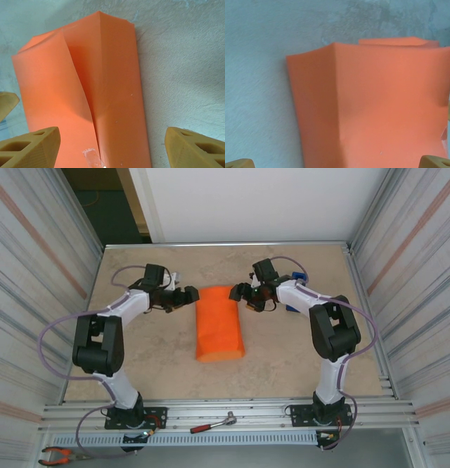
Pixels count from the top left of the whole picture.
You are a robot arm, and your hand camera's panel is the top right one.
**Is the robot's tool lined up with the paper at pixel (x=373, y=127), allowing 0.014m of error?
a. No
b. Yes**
a

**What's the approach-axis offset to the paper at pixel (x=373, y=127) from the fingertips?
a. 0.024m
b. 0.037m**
b

